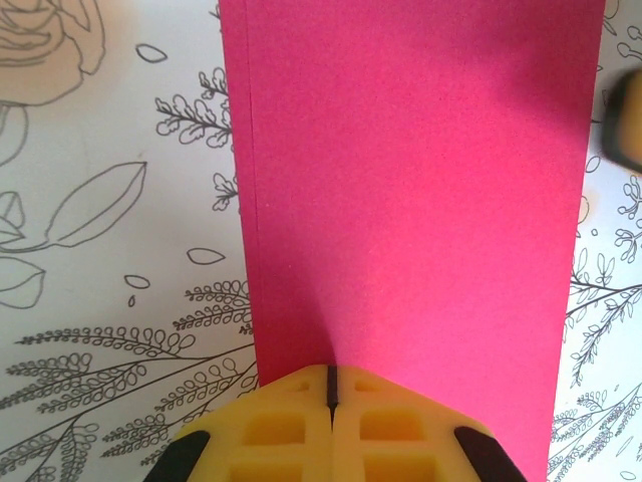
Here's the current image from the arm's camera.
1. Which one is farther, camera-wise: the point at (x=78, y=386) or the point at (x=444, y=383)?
The point at (x=444, y=383).
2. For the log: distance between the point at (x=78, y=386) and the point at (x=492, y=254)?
10.1 cm.
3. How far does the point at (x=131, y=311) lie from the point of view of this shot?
7.4 cm.
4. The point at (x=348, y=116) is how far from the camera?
8.2 cm.
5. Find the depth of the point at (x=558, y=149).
10.7 cm.
